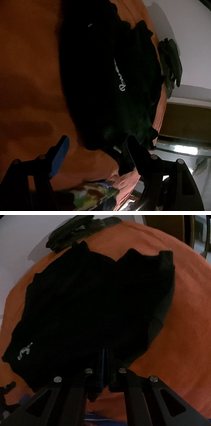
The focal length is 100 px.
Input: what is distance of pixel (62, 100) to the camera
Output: 11.2 centimeters
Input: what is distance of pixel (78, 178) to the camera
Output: 13.9 centimeters
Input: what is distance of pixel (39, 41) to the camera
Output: 7.5 centimeters
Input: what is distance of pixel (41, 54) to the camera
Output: 8.1 centimeters
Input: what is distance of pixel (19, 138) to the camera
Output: 7.0 centimeters
